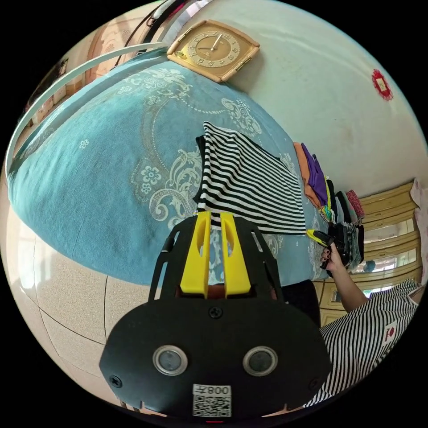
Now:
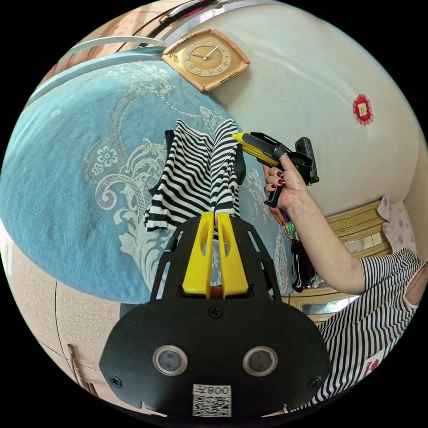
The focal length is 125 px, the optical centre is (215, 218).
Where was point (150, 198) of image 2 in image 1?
[194, 205]
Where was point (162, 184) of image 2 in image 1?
[203, 193]
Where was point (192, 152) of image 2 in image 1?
[224, 152]
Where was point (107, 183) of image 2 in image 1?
[157, 199]
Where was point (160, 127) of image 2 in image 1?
[190, 134]
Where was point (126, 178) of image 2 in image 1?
[172, 191]
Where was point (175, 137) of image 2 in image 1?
[206, 143]
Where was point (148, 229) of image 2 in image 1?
hidden
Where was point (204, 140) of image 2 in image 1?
[233, 138]
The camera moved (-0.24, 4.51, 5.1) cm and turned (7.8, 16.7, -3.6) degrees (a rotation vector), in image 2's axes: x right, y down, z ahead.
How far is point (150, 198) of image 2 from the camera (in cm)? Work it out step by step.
In image 1: (194, 205)
Lens distortion: too large to triangulate
Estimated depth: about 25.3 cm
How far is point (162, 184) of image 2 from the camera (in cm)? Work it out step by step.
In image 1: (203, 193)
Lens distortion: too large to triangulate
Estimated depth: about 25.0 cm
